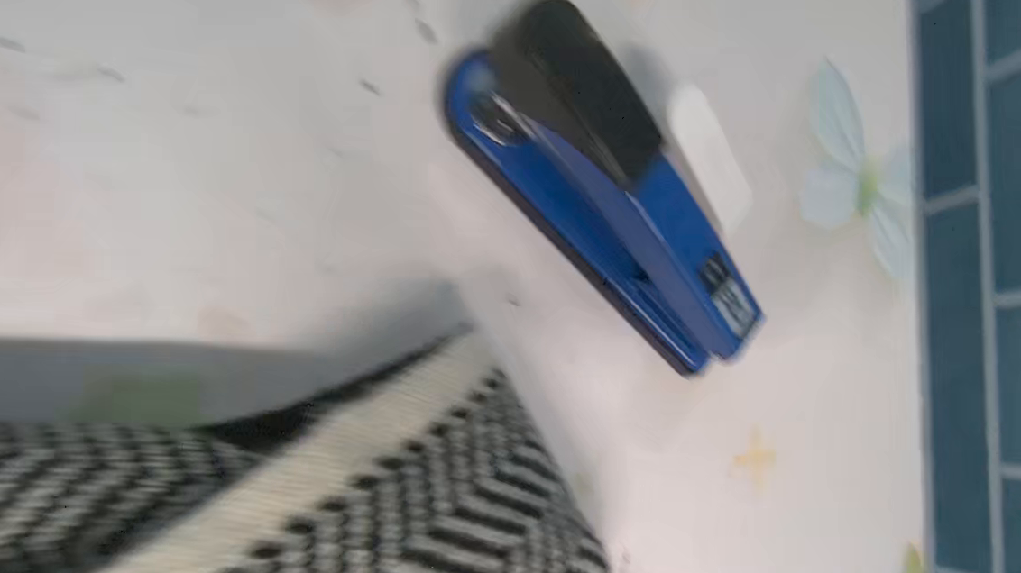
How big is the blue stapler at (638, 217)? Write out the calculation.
Physical size ≈ 14.3 cm
Opposite edges: (487, 41), (747, 344)
Size in the image = sqrt((747 - 487)^2 + (344 - 41)^2) = 399 px
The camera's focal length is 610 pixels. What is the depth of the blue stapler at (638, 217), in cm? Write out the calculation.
Depth = focal length * physical size / size in the image = 610 * 14.3 / 399 = 21.9 cm
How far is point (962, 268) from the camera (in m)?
0.36
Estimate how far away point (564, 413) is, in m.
0.25
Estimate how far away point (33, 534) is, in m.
0.15
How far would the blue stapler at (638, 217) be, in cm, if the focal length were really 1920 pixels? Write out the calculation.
Depth = focal length * physical size / size in the image = 1920 * 14.3 / 399 = 68.8 cm
